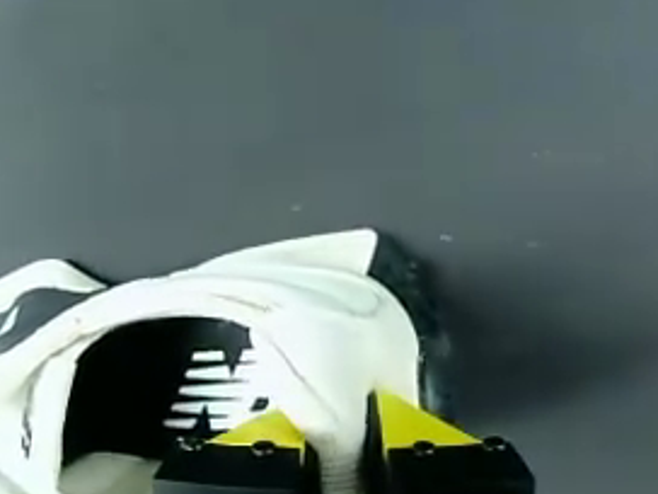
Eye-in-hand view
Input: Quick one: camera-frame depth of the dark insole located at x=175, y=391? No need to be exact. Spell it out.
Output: seventeen centimetres
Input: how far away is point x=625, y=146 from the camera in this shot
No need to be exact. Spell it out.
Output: nineteen centimetres
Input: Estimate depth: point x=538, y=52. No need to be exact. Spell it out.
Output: nineteen centimetres
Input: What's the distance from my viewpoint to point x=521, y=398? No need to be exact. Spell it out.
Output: nineteen centimetres
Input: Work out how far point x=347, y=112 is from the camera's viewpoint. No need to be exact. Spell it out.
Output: twenty-one centimetres
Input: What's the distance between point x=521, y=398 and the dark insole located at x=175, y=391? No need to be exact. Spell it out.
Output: thirteen centimetres
